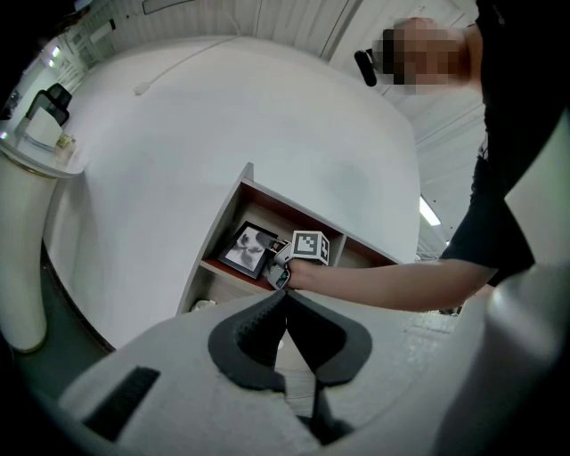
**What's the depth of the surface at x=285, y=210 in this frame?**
15 inches

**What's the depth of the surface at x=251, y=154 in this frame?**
18 inches

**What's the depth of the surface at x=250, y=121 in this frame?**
19 inches

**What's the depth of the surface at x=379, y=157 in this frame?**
25 inches

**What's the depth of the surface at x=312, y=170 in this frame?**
20 inches

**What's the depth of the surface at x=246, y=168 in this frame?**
12 inches

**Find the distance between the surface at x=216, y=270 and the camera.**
11 inches

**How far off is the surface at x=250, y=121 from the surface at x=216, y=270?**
23 inches

